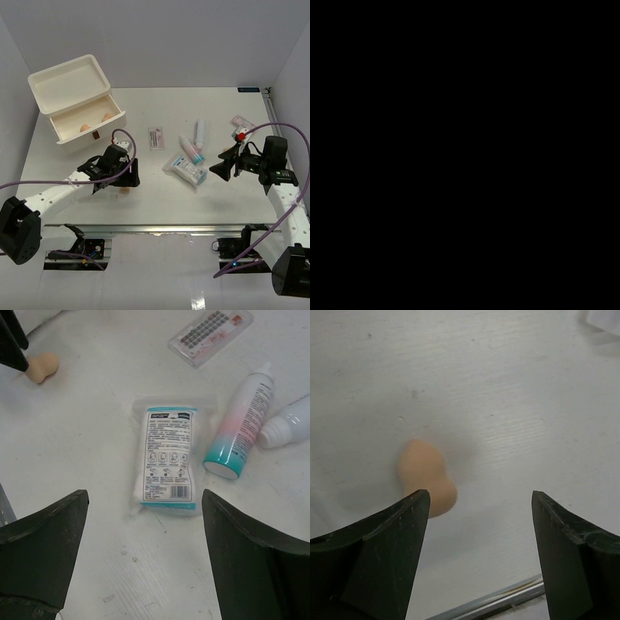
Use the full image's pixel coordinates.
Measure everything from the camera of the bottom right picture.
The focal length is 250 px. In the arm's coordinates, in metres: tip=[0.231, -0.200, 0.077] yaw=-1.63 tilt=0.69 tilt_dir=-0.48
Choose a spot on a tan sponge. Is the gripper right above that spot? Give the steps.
Tan sponge: at (426, 476)
Going straight down, the gripper lands at: (457, 468)
Offset right in the picture ≈ -0.028 m
Offset up in the picture ≈ 0.004 m
Picture right, in the arm's axes = (cos(yaw), sin(yaw)) = (cos(-1.63), sin(-1.63)) = (-0.059, -0.998)
Picture up, in the arm's axes = (-sin(yaw), cos(yaw)) = (0.998, -0.059)
Move = offset right × picture right + offset up × picture up = -0.028 × (-0.059, -0.998) + 0.004 × (0.998, -0.059) = (0.006, 0.028) m
New position = tip + move = (0.231, -0.200) + (0.006, 0.028) = (0.237, -0.172) m
Length of the move = √(0.006² + 0.028²) = 0.029 m
Lined up (within 0.02 m)? 0.029 ≥ 0.02, so no
